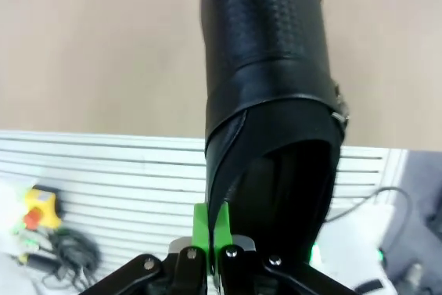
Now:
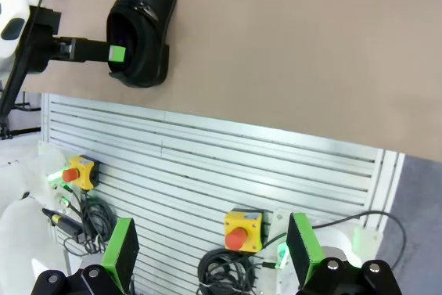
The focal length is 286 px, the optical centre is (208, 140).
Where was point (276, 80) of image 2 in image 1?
hidden
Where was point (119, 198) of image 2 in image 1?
[94, 225]
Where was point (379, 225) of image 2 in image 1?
[388, 199]
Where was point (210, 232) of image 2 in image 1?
hidden
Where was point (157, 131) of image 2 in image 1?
[131, 144]
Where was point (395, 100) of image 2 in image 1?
[436, 103]
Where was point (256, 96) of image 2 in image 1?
hidden
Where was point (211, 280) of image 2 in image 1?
hidden
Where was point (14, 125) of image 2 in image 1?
out of view
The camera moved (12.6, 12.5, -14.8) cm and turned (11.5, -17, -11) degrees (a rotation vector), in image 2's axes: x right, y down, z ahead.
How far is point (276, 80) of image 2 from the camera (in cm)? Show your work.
Match in image 1: hidden, so can't triangulate
Depth by eye: about 41.3 cm
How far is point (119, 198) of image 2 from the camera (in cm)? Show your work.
Match in image 1: (94, 225)
Lens distortion: too large to triangulate
Depth by eye: about 77.8 cm
